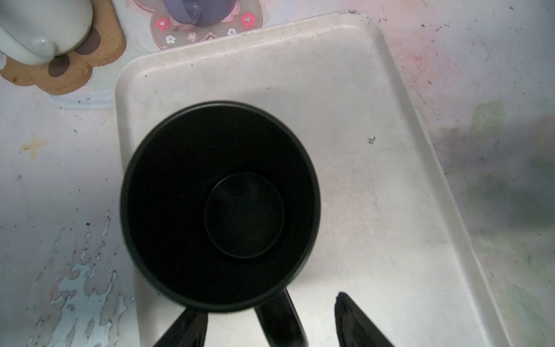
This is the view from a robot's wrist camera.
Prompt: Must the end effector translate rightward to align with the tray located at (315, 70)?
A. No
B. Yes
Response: B

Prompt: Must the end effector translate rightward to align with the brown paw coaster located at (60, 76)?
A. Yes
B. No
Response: B

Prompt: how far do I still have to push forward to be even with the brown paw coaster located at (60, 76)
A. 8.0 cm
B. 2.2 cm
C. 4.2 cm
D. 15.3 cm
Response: D

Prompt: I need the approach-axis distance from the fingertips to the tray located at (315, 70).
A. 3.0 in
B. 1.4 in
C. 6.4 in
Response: C

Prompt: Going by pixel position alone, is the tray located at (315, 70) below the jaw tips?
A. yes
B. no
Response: B

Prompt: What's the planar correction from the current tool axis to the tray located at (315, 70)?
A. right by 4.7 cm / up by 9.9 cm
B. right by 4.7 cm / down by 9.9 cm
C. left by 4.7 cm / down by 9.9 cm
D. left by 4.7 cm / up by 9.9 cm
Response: A

